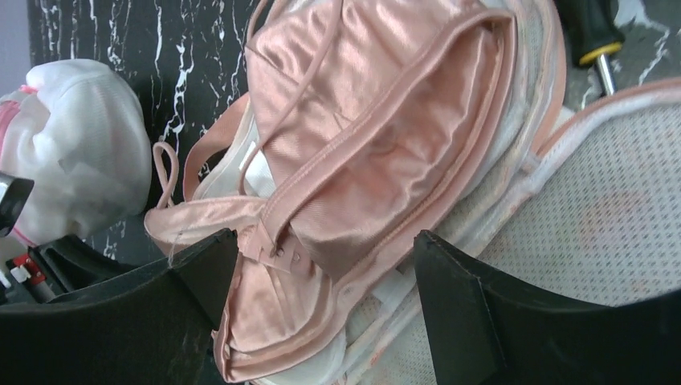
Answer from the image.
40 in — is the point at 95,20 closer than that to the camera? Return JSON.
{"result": true}
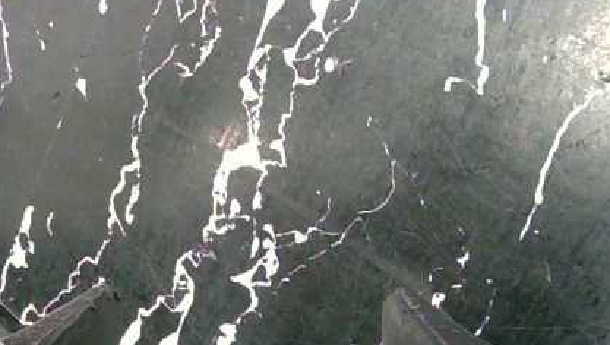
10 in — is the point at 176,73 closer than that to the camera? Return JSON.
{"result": true}
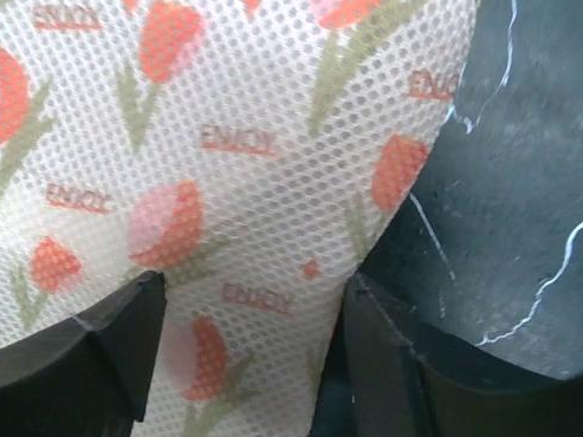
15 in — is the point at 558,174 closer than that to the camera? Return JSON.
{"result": true}
